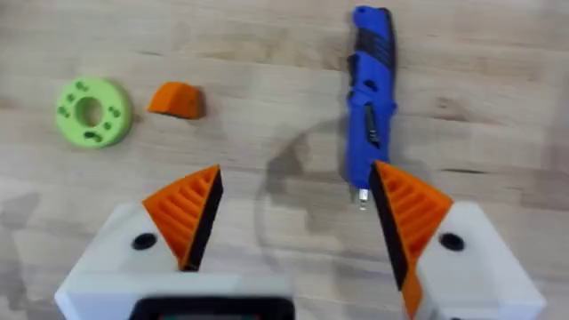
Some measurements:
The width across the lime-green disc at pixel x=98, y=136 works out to 9.3 cm.
